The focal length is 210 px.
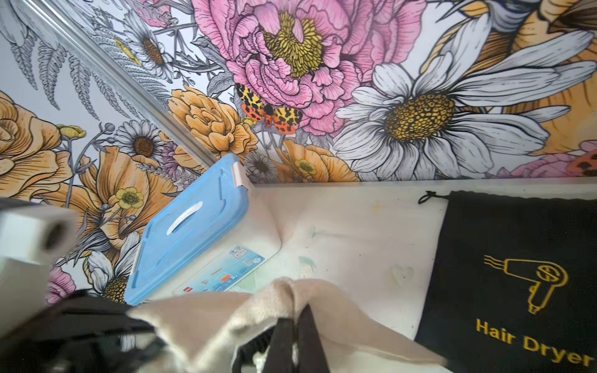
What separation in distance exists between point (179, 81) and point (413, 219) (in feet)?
1.88

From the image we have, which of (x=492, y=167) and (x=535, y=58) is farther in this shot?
(x=492, y=167)

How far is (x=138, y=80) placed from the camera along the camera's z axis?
541mm

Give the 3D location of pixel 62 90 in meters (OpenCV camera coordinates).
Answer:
(-0.525, -0.223, 0.477)

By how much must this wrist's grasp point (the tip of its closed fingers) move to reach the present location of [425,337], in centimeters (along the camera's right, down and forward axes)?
(18.0, 13.0, 18.9)

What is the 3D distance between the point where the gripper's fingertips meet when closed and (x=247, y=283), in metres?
0.46

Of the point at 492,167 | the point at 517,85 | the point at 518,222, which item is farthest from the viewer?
the point at 492,167

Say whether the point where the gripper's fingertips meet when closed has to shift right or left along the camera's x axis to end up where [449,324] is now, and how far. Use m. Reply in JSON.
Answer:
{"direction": "right", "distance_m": 0.210}

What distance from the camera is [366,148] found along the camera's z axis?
0.43 meters

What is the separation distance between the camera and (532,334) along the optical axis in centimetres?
23.5

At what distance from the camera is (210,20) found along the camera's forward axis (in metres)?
0.34

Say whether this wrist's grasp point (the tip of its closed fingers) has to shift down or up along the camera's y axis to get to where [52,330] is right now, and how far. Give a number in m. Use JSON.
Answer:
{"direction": "down", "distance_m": 0.034}

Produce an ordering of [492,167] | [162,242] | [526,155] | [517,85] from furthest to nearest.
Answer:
[162,242] > [492,167] > [526,155] > [517,85]

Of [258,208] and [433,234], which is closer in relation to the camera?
[433,234]

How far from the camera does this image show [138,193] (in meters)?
0.59

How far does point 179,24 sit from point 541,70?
1.722ft

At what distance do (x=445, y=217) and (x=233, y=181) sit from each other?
0.40m

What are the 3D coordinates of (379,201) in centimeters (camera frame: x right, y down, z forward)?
(18.1, 1.3, 43.8)

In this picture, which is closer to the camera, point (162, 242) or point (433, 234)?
point (433, 234)

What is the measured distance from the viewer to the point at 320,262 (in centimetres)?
43.8

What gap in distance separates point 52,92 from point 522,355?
0.91m

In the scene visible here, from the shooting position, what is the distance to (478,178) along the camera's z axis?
0.39 m

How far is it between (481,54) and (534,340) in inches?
12.23

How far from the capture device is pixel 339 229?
17.98 inches

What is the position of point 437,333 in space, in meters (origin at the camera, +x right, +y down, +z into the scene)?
(0.195, 0.174, 0.281)

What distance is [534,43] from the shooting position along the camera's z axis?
0.749 feet

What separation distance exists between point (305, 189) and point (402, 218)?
25.1 centimetres
